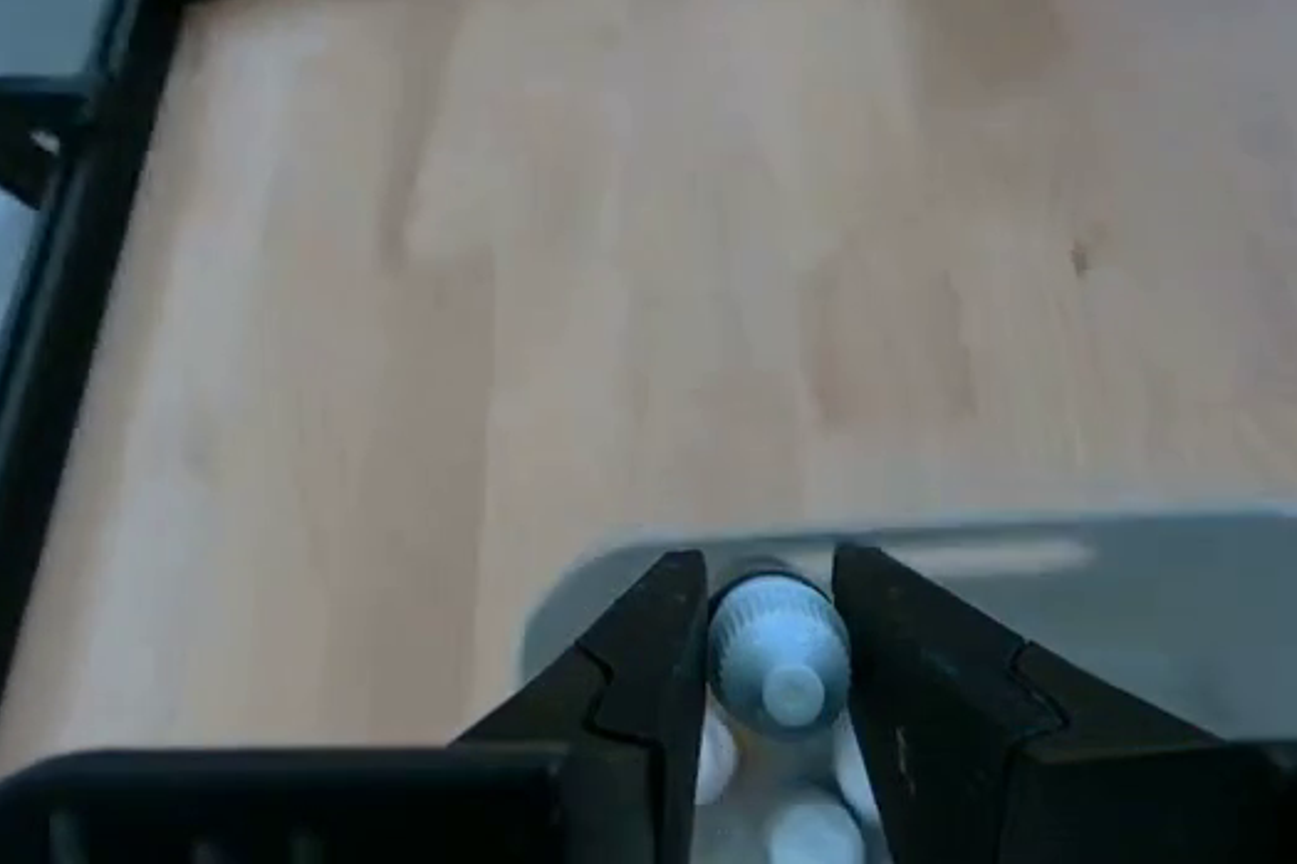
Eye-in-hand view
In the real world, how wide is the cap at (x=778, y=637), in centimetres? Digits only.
1.5
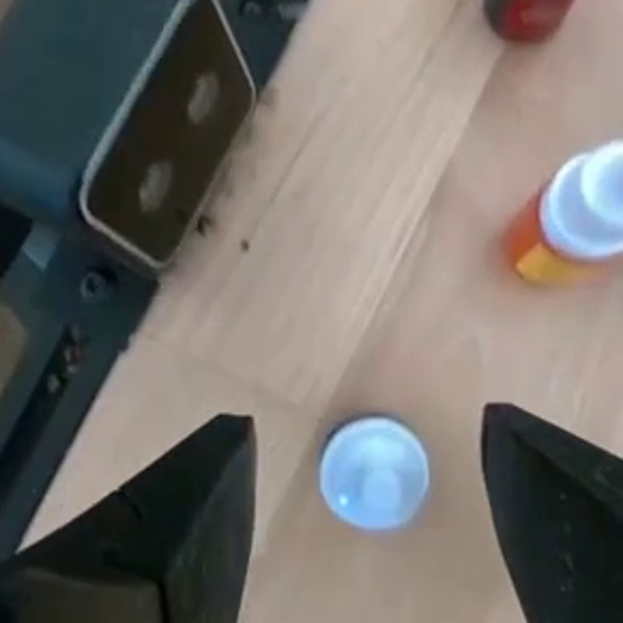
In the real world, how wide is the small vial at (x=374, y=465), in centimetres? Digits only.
2.0
